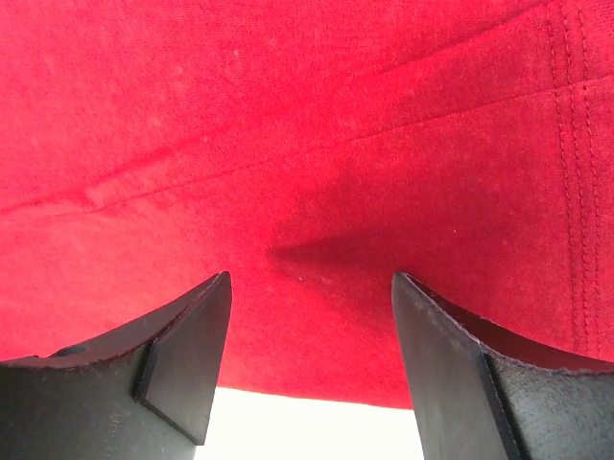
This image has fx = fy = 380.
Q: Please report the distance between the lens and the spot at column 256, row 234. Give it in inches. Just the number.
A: 6.4
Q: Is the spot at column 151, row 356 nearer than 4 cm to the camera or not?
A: No
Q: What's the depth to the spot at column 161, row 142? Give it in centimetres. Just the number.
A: 15.9
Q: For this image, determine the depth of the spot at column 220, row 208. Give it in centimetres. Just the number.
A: 16.4
